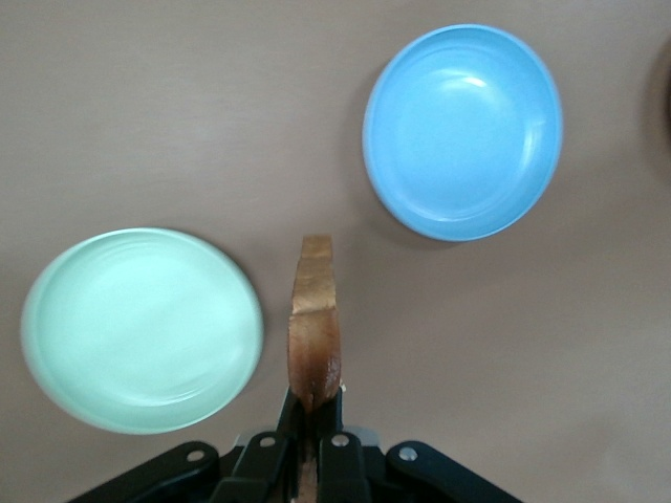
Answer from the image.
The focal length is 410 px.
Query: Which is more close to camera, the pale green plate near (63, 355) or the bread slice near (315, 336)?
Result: bread slice
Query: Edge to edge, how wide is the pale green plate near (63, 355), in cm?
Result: 21.1
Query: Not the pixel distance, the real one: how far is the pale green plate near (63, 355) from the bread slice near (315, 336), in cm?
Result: 34.9
